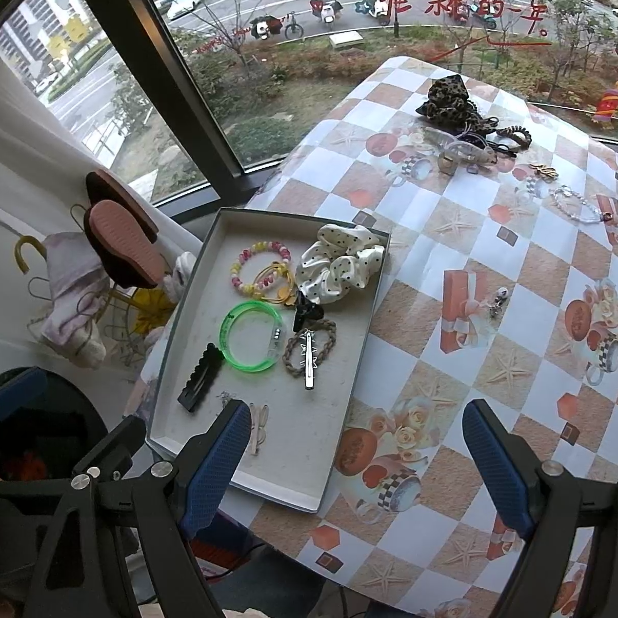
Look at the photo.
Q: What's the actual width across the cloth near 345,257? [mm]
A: About 95 millimetres, judging by the image.
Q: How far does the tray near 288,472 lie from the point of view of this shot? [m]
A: Roughly 0.298 metres.
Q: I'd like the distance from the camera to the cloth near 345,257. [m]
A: I'd estimate 0.307 metres.
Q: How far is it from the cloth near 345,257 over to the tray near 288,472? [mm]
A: Around 229 millimetres.
